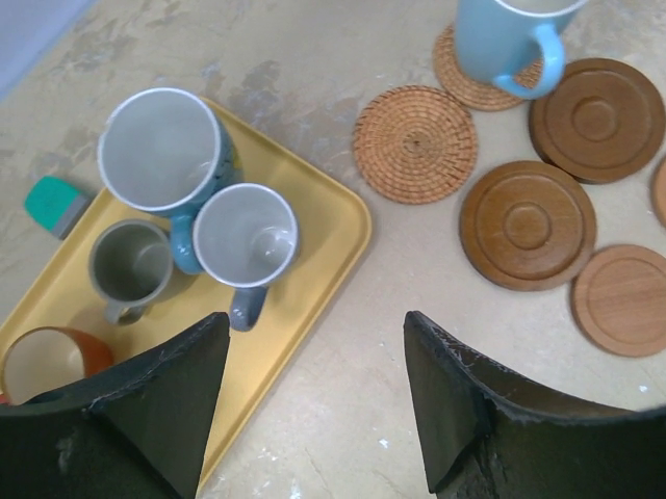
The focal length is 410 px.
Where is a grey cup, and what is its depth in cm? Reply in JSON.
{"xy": [132, 270], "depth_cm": 34.2}
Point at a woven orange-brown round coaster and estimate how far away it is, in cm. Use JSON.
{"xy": [414, 134], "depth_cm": 35.2}
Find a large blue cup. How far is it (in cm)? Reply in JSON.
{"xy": [503, 35], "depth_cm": 27.2}
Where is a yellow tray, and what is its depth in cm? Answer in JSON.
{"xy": [334, 217], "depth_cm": 34.8}
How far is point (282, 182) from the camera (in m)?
0.356
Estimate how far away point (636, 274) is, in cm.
32.5
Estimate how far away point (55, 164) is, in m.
0.375
